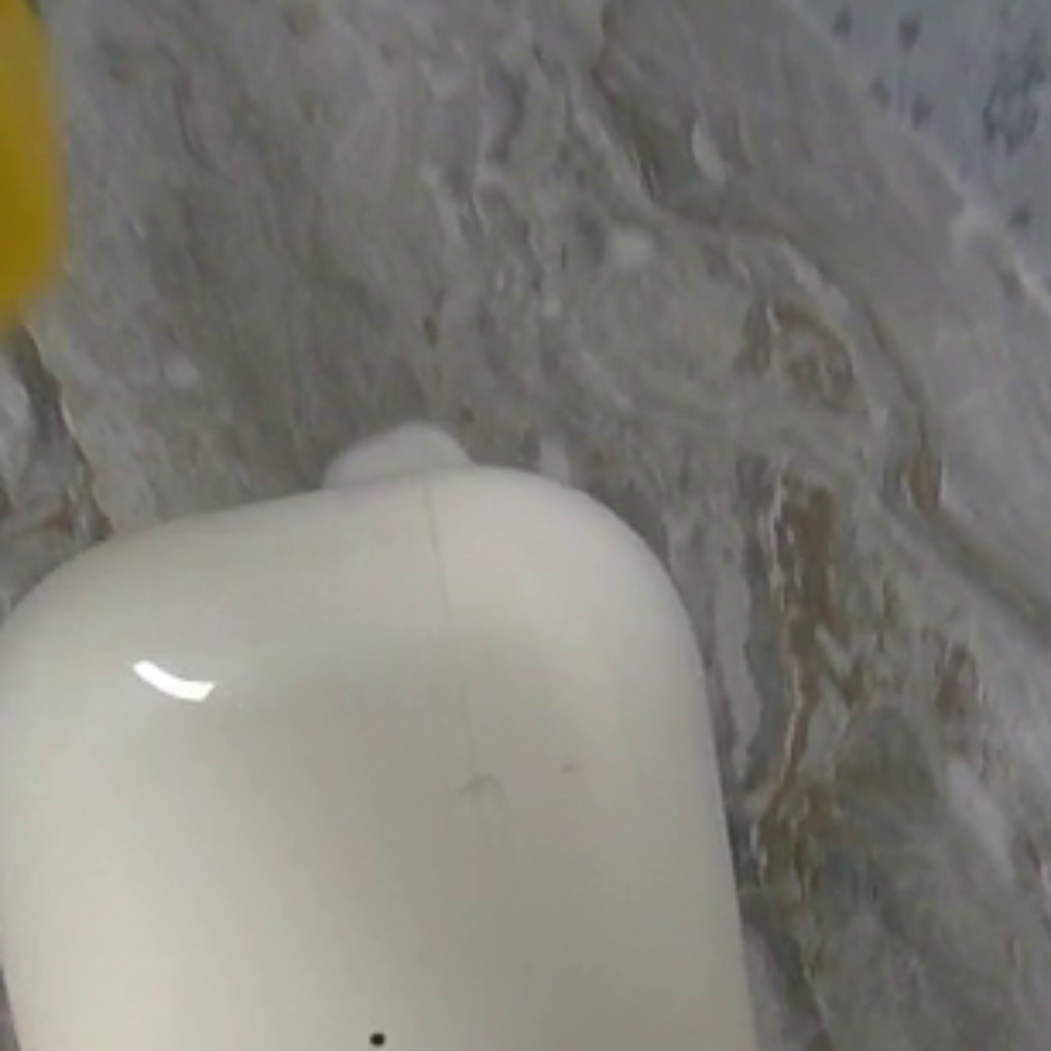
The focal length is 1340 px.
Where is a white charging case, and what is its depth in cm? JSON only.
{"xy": [347, 809], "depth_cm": 7.2}
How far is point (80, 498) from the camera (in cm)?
35.2
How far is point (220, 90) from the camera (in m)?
0.437
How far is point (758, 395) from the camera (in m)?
0.443
